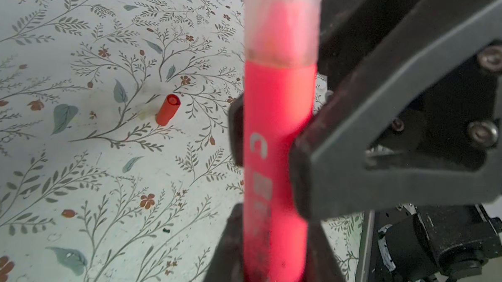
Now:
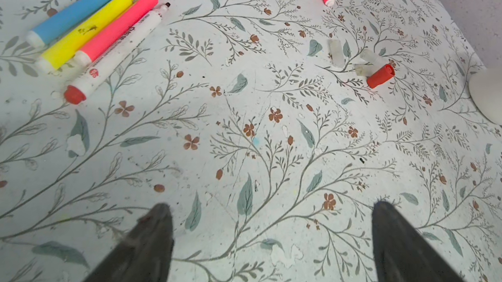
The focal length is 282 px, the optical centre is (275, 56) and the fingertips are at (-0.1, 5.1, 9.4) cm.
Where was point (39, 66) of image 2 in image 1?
out of view
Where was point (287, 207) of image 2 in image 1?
out of view
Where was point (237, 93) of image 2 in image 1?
out of view
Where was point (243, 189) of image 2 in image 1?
out of view
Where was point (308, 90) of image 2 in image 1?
[62, 188]
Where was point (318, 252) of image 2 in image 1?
out of view
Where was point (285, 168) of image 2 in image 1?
out of view
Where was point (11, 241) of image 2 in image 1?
out of view
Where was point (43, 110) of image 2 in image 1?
out of view
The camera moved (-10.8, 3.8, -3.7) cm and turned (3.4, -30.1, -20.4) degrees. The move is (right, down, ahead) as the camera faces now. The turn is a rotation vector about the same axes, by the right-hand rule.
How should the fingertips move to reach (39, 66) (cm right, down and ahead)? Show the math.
Match in image 1: out of view, so can't triangulate
Depth by eye ≈ 22.1 cm
Right of the camera = (x - centre x) · depth / focal length = (39 - 275) · 22.1 / 282 = -18.5 cm
Down from the camera = (y - centre y) · depth / focal length = (66 - 56) · 22.1 / 282 = 0.8 cm
Offset = (right, down, depth) - fingertips = (-18.5, 0.8, 22.1) - (-0.1, 5.1, 9.4) = (-18.4, -4.3, 12.7) cm
Would the fingertips close on that exact spot? no
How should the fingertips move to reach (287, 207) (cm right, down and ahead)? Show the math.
Match in image 1: out of view, so can't triangulate
Depth by eye ≈ 26.0 cm
Right of the camera ≈ 1.1 cm
Down from the camera ≈ 13.0 cm
Offset = (right, down, depth) - fingertips = (1.1, 13.0, 26.0) - (-0.1, 5.1, 9.4) = (1.2, 7.9, 16.6) cm
Would the fingertips close on that exact spot? no
